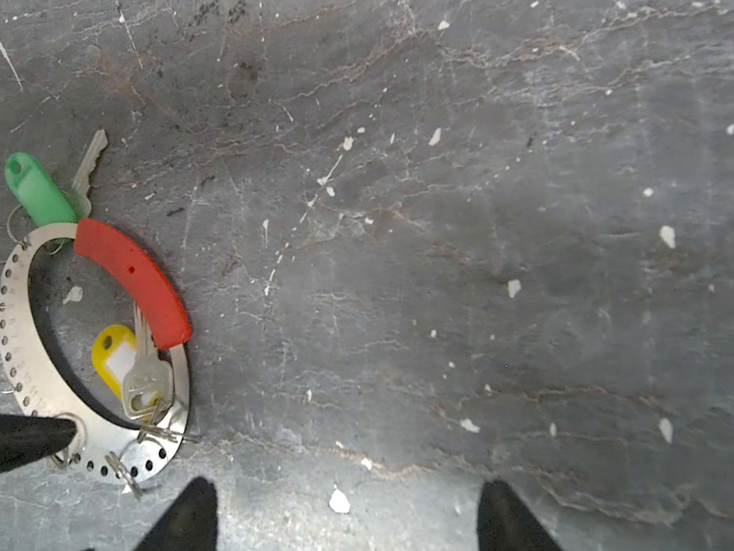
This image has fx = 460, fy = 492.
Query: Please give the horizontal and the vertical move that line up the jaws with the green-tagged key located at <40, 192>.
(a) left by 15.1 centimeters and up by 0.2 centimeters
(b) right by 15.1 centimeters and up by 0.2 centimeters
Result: a
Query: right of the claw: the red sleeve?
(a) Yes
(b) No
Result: b
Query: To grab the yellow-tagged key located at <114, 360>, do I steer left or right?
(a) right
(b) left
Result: b
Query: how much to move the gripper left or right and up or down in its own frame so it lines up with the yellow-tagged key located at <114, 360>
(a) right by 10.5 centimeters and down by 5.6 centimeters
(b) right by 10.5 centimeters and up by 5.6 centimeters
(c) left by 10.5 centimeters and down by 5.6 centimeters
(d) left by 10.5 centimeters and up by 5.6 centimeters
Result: c
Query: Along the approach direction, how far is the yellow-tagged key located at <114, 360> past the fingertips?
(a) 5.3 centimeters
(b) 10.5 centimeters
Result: b
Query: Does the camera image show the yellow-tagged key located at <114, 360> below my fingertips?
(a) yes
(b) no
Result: b
